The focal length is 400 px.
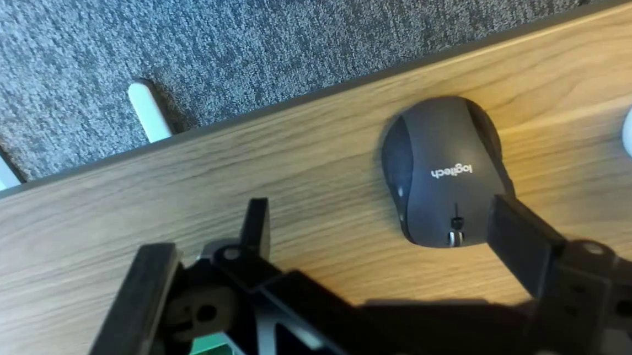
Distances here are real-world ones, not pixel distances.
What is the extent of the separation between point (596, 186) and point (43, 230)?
1.247 feet

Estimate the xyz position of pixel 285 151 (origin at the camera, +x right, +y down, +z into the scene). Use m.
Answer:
(-0.019, -0.017, 0.258)

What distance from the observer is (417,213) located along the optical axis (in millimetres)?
221

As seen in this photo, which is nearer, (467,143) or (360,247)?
(467,143)

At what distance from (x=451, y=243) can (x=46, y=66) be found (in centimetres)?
114.0

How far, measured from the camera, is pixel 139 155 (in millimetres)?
266

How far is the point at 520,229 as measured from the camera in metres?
0.139

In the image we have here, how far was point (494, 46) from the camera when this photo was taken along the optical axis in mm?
225

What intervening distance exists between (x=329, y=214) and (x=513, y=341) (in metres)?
0.196

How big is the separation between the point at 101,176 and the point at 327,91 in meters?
0.163

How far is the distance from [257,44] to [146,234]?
2.511 ft

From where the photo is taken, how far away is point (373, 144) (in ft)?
0.827

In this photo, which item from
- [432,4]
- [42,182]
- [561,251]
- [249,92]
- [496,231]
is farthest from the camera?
[249,92]

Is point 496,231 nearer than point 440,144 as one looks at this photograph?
Yes

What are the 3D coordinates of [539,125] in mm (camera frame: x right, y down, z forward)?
(132, -31, 241)

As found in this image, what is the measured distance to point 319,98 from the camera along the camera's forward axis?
0.247 meters

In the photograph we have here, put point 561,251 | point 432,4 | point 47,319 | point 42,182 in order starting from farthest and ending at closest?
point 432,4 → point 47,319 → point 42,182 → point 561,251

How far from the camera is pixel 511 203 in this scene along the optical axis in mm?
147

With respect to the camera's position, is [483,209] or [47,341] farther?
[47,341]

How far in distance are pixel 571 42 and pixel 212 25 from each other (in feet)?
2.866

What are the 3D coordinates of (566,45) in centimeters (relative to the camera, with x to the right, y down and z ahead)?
(13.5, -7.2, 22.1)

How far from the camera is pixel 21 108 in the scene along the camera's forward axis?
1071 millimetres

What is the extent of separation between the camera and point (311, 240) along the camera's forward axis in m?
0.287
